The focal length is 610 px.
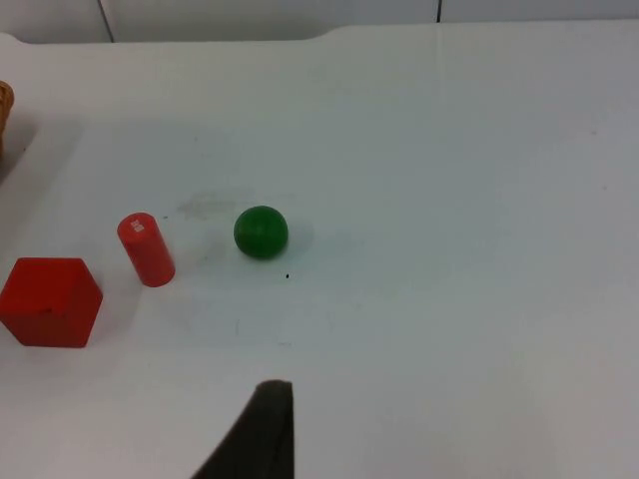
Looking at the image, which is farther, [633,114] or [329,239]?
[633,114]

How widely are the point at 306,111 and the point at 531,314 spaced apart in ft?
1.04

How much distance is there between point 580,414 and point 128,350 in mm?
319

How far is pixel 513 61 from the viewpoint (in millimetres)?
674

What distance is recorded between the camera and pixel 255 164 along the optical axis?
58.6 cm

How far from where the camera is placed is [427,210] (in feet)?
1.75

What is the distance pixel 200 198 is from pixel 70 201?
0.393ft

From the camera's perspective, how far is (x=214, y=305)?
0.48 m

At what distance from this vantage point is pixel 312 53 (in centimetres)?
70.7

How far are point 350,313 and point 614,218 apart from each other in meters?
0.24

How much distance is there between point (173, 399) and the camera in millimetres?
426

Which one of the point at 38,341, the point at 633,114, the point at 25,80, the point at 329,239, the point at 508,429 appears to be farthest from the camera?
the point at 25,80

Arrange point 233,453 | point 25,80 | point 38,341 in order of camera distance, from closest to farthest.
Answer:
point 233,453, point 38,341, point 25,80

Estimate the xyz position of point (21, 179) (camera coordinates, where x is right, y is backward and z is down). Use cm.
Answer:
(-28.4, -58.8, -7.4)

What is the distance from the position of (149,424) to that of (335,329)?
0.15 m

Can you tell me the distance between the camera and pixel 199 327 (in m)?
0.47

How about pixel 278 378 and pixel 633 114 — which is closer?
pixel 278 378

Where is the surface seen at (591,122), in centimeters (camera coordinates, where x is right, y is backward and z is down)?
(26.7, -60.0, -13.2)

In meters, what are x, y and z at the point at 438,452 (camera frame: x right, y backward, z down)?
(0.077, -0.390, 0.125)

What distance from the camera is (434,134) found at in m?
0.60

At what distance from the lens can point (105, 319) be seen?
18.68 inches

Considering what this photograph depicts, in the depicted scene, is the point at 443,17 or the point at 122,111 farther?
the point at 443,17

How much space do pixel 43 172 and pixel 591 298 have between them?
502 millimetres
